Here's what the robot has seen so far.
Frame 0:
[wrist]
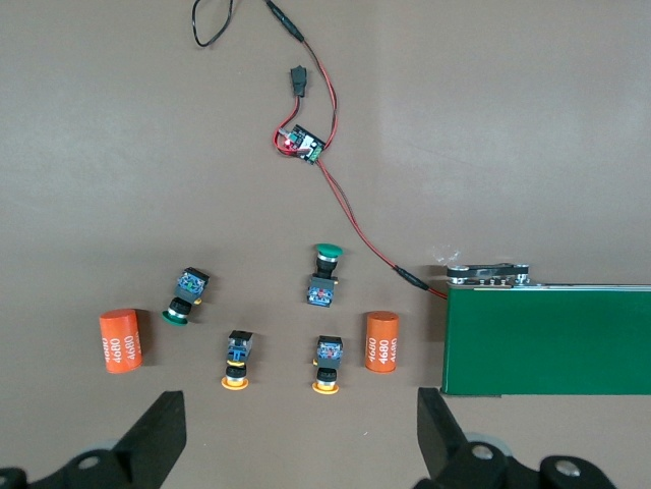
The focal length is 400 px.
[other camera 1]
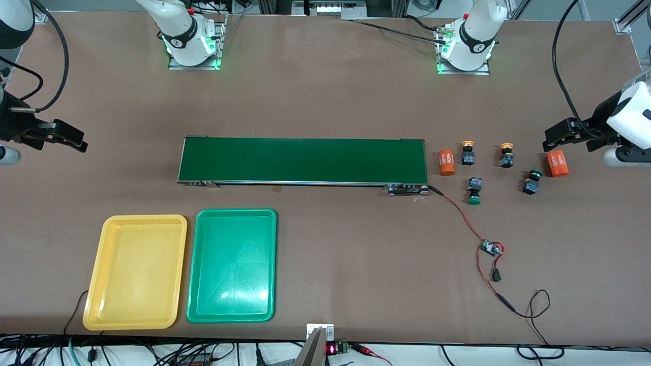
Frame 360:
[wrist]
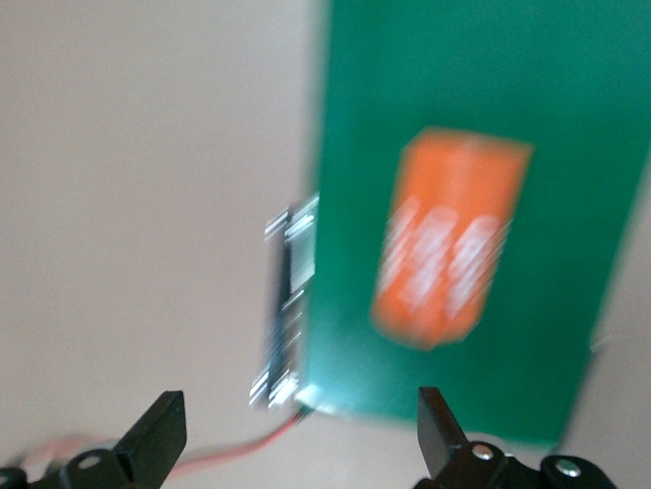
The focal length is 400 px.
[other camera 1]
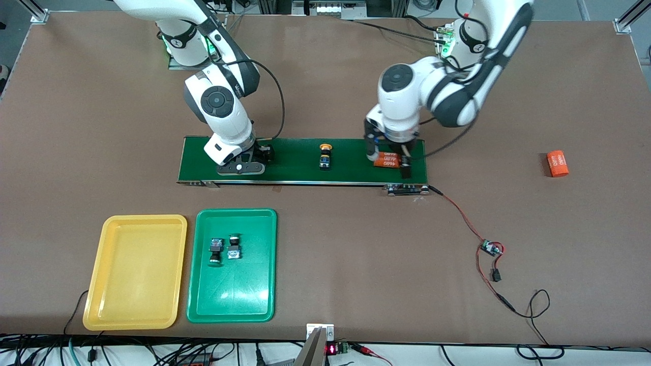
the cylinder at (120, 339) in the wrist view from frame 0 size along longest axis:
8.9 centimetres.
